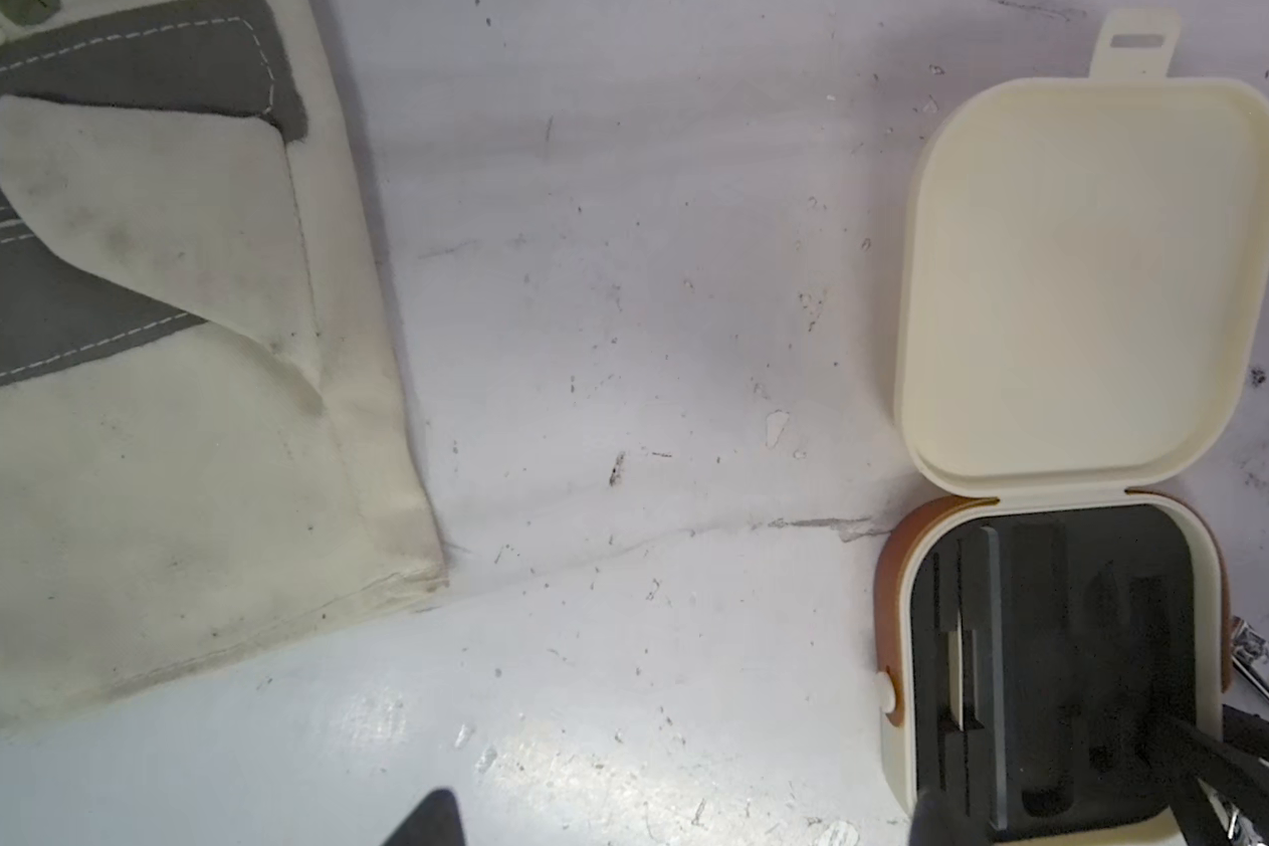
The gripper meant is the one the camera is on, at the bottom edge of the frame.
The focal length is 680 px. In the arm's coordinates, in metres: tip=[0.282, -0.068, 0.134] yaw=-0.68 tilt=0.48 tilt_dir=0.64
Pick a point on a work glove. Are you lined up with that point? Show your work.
Work glove: at (90, 321)
Going straight down, the gripper lands at: (650, 617)
Offset right in the image ≈ -0.156 m
Offset up in the image ≈ 0.083 m
Image right, in the arm's axes = (cos(yaw), sin(yaw)) = (cos(-0.68), sin(-0.68)) = (0.778, -0.629)
Image up, in the arm's axes = (-sin(yaw), cos(yaw)) = (0.629, 0.778)
Move = offset right × image right + offset up × image up = -0.156 × (0.778, -0.629) + 0.083 × (0.629, 0.778) = (-0.069, 0.163) m
Target = tip + move = (0.282, -0.068) + (-0.069, 0.163) = (0.213, 0.095) m
Distance to move = √((-0.069)² + 0.163²) = 0.177 m
Lined up (within 0.02 m)? 0.177 ≥ 0.02, so no
